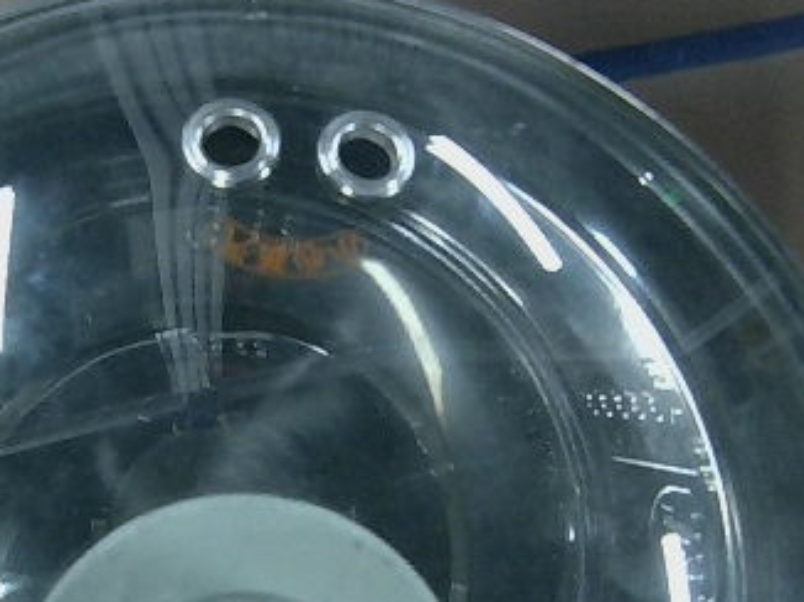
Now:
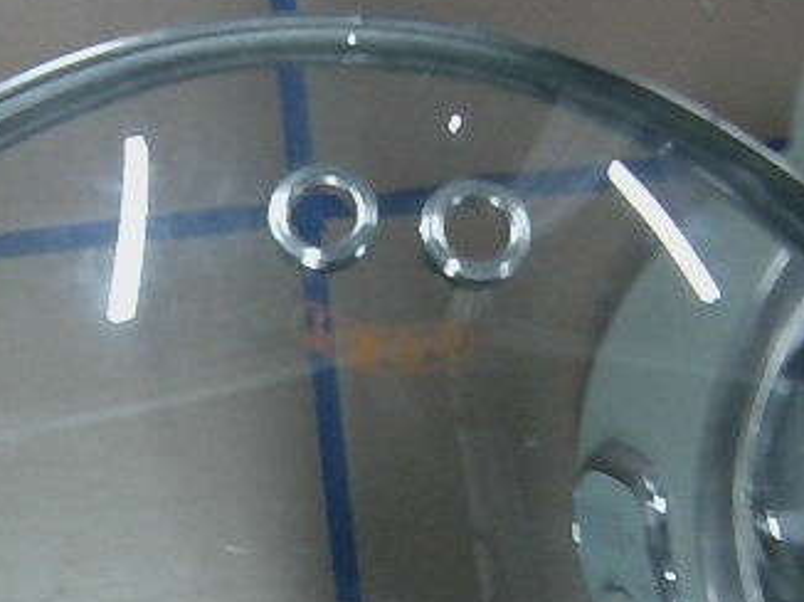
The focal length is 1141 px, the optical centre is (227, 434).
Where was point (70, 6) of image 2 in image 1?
out of view
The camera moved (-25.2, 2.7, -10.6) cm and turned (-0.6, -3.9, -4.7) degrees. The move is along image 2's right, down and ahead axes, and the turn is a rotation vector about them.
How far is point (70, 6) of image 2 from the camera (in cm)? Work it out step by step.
Same point in image 1: out of view, so can't triangulate
Depth ≈ 44.3 cm
